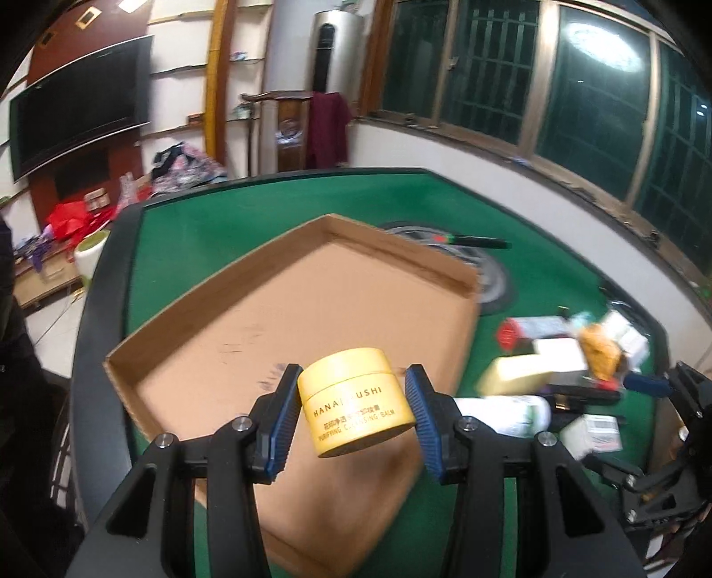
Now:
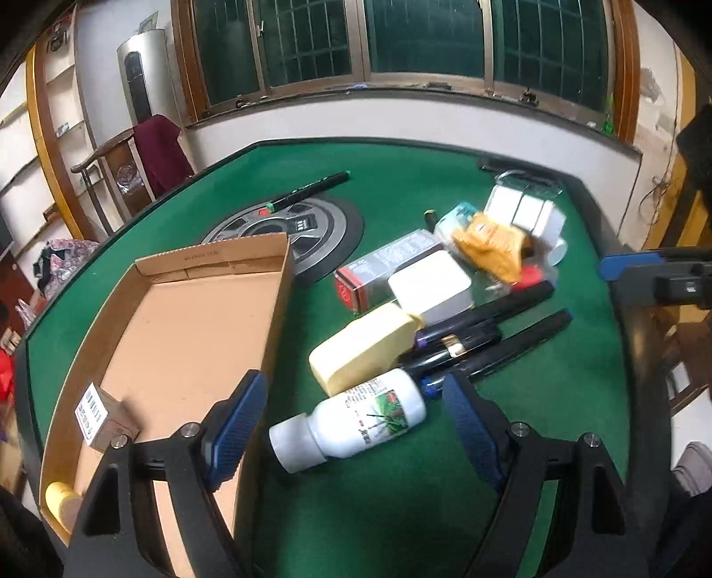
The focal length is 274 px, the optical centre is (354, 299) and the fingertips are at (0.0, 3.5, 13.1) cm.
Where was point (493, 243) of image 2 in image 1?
[603, 348]
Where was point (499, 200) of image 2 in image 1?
[613, 321]
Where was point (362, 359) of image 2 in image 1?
[525, 381]
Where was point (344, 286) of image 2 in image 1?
[510, 331]
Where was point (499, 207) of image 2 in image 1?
[612, 326]
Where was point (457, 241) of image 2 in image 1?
[581, 336]
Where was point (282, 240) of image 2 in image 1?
[473, 274]
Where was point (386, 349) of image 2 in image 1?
[532, 383]
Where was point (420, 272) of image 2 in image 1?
[558, 345]
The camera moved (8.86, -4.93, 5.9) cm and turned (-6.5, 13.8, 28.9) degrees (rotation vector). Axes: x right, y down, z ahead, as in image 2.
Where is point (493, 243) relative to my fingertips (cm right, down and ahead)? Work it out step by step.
In image 1: (603, 348)
Lens distortion: too large to triangulate
Depth ≈ 19.2 cm
Right of the camera ≈ 10.9 cm
Down from the camera ≈ -4.4 cm
From the fingertips = (right, down, depth) - fingertips = (10.9, -4.4, 19.2) - (0.0, 3.5, 13.1) = (10.9, -7.9, 6.1) cm
Would the fingertips close on that exact spot? no
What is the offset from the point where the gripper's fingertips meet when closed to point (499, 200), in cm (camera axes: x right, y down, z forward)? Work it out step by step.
In image 1: (613, 321)
Lens distortion: too large to triangulate
Depth ≈ 23.2 cm
Right of the camera ≈ 14.5 cm
Down from the camera ≈ -9.9 cm
From the fingertips = (right, down, depth) - fingertips = (14.5, -9.9, 23.2) - (0.0, 3.5, 13.1) = (14.5, -13.4, 10.1) cm
Would the fingertips close on that exact spot? no
